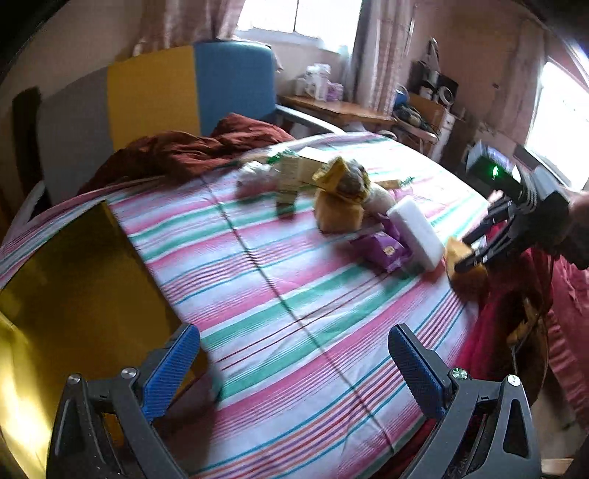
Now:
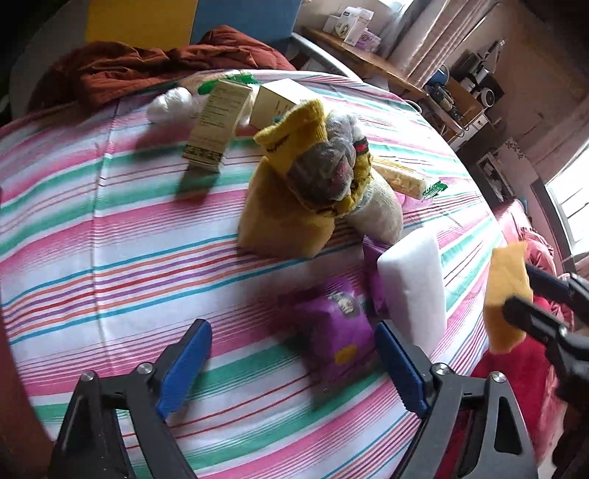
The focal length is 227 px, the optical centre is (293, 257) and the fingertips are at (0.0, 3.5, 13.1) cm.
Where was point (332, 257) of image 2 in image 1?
[366, 229]
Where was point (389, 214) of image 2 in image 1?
[386, 199]
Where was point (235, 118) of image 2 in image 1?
[297, 174]
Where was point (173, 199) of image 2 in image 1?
[277, 218]
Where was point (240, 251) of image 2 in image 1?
[323, 232]
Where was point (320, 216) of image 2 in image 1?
[355, 203]
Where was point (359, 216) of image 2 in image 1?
[372, 204]
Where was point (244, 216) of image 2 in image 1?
[320, 215]
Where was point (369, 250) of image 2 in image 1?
[383, 220]
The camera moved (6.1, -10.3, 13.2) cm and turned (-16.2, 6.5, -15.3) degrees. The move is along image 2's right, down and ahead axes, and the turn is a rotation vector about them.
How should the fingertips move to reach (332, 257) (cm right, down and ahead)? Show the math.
In image 1: (366, 229)
Lens distortion: small
With the camera's turn undone = (366, 229) rotated by (16.2, -6.5, 15.3) degrees = (356, 181)
Shift in y = 181 - 257 = -76 px
Pixels from centre = 181 - 257 = -76 px
Depth = (focal length × move down - pixels from centre × move ahead) / shift = (227 × (-10.3) - (-76) × 13.2) / (-76) = (-2338.1 - (-1003.2)) / (-76) = -1334.9 / (-76) = 17.6 cm
Right of the camera = (x - centre x) × depth / focal length = (332 - 293) × 17.6 / 227 = 3.0 cm
Down from the camera = (y - centre y) × depth / focal length = (257 - 257) × 17.6 / 227 = 0.0 cm
From the fingertips = (right, down, depth) - fingertips = (3.0, 0.0, 17.6) - (0.0, 3.5, 13.1) = (3.0, -3.5, 4.5) cm
If I closed now, would that point be between the fingertips? no
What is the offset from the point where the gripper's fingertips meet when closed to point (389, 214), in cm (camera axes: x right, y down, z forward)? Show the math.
In image 1: (386, 199)
Lens distortion: small
With the camera's turn undone = (386, 199) rotated by (16.2, -6.5, 15.3) degrees = (386, 155)
Shift in y = 155 - 214 = -59 px
Pixels from centre = 155 - 257 = -102 px
Depth = (focal length × move down - pixels from centre × move ahead) / shift = (227 × (-10.3) - (-102) × 13.2) / (-59) = (-2338.1 - (-1346.4)) / (-59) = -991.7 / (-59) = 16.8 cm
Right of the camera ≈ 7.7 cm
Down from the camera ≈ -3.5 cm
From the fingertips = (right, down, depth) - fingertips = (7.7, -3.5, 16.8) - (0.0, 3.5, 13.1) = (7.7, -7.0, 3.7) cm
If I closed now, would that point be between the fingertips? no
